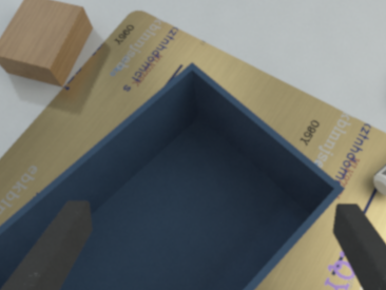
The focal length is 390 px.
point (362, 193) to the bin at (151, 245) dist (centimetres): 17.0
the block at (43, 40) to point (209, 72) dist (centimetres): 14.7
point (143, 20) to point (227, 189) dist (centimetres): 19.1
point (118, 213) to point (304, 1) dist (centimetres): 26.8
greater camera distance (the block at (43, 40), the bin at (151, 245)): block
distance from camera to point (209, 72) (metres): 0.360
